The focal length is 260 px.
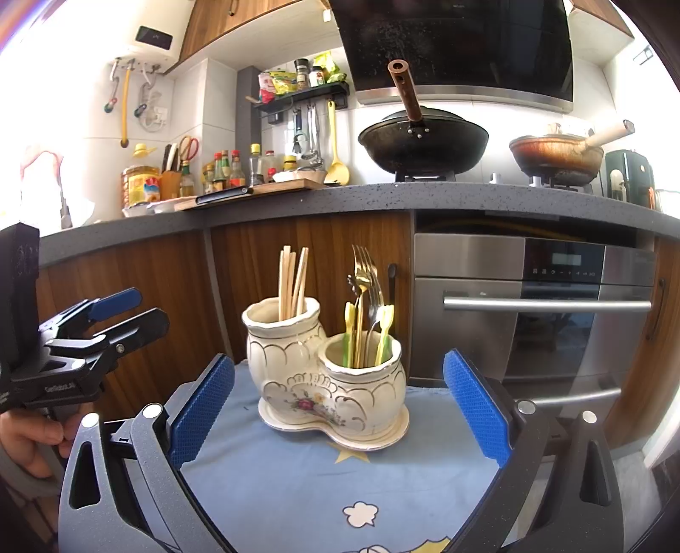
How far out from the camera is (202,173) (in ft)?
2.834

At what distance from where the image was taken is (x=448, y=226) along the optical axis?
1.401ft

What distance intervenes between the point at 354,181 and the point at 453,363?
3.231ft

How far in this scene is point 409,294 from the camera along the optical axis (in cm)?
45.3

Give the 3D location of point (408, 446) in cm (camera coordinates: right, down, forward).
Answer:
(7.6, 18.4, 24.2)

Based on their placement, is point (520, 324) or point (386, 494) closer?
point (386, 494)

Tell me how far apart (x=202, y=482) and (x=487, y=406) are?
11.15 inches

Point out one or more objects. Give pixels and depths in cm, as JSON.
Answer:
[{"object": "black wok", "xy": [422, 140], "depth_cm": 49.9}, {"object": "steel oven", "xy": [535, 306], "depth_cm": 33.7}]

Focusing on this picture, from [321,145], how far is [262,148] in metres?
0.307

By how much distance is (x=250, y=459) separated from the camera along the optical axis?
0.754 ft

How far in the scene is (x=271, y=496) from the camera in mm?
184

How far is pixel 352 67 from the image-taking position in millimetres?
725

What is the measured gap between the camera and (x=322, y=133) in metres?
0.954

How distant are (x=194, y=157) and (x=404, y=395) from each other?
3.504 feet

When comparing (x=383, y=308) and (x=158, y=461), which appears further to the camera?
(x=383, y=308)

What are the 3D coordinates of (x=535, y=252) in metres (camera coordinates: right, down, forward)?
(0.333, -0.048, 0.355)

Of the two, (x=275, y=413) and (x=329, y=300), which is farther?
(x=329, y=300)

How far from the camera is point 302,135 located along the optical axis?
0.938 metres
